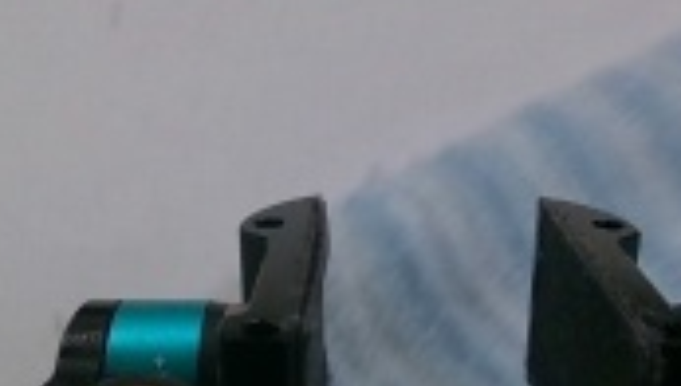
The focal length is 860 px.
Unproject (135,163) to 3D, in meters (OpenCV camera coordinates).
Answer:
(-0.035, -0.005, 0.146)

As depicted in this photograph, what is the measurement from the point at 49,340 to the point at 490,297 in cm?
6.5

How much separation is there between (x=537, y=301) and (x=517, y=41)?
96 mm

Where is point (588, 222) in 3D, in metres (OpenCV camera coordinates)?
(0.028, 0.003, 0.095)

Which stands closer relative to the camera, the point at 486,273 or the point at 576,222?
the point at 576,222

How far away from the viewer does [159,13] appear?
0.17m

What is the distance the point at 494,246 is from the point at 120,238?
0.06 meters

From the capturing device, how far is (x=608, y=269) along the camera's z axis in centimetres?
8.4

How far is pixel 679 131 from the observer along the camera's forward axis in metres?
0.17

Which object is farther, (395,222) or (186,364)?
(395,222)

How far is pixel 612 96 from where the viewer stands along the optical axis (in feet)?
0.57

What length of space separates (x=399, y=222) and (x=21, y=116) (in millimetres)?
68

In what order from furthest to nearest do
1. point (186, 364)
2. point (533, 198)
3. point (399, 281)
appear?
point (533, 198) → point (399, 281) → point (186, 364)

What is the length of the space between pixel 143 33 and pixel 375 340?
0.09 meters

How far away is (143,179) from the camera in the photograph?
5.67 inches

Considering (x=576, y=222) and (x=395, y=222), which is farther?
(x=395, y=222)

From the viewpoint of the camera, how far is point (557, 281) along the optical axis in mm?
94

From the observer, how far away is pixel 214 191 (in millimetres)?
145

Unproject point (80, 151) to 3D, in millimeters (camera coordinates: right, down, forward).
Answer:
(-44, -7, 146)

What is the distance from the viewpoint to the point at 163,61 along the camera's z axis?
16.3 cm

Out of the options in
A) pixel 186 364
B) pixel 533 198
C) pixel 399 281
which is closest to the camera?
pixel 186 364

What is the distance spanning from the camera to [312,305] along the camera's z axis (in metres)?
0.08

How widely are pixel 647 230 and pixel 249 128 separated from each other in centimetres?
7.4
